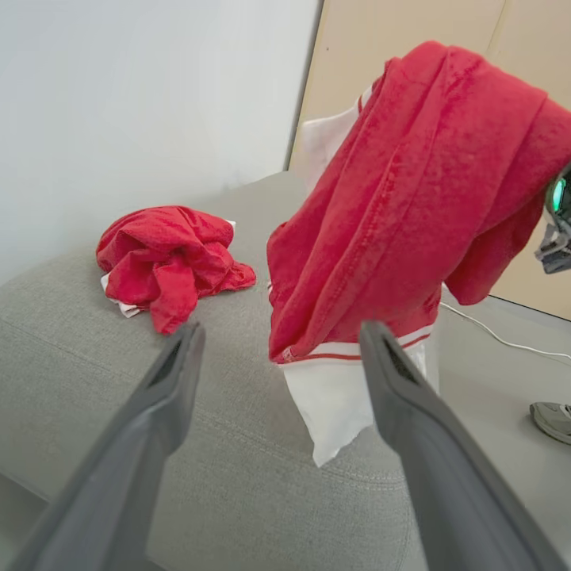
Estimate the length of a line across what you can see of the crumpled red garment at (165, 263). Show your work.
Physical span ≈ 17.5 cm
Endpoints: (108, 298), (232, 225)
Apparent span = √((232 - 108)² + (298 - 225)²) = 144 px
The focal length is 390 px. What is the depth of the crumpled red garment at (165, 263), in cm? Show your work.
Distance = focal length · physical span / apparent span = 390 · 17.5 / 144 = 47.4 cm
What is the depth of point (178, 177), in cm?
93.2
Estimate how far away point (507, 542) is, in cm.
5.3
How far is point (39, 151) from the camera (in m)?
0.575
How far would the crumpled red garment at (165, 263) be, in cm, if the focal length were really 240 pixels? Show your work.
Distance = focal length · physical span / apparent span = 240 · 17.5 / 144 = 29.2 cm
